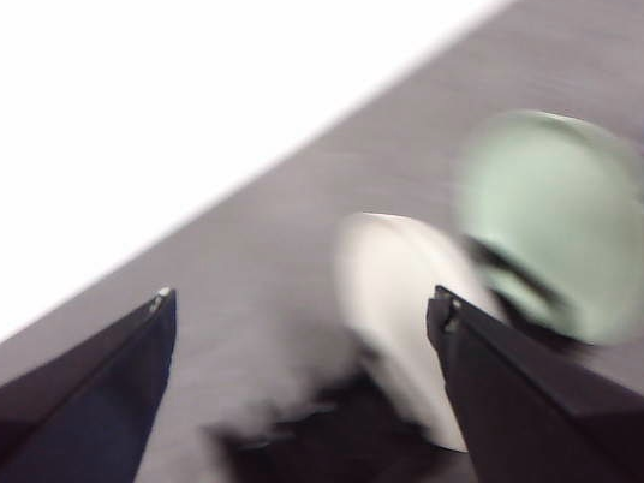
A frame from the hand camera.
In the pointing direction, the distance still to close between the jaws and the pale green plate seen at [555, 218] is 35.9 cm.
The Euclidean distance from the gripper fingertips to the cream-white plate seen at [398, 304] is 40.6 cm.
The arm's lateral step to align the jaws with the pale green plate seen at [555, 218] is 23.5 cm right.
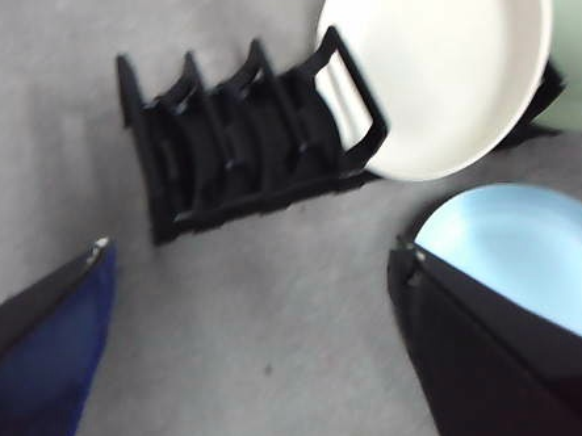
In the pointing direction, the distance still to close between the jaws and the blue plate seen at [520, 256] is 28.7 cm.
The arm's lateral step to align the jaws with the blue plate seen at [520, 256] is 20.6 cm right.
